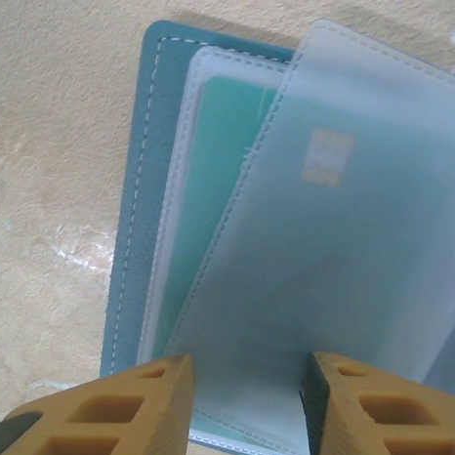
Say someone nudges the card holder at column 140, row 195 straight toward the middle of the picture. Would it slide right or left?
right
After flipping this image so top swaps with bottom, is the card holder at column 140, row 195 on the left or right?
left
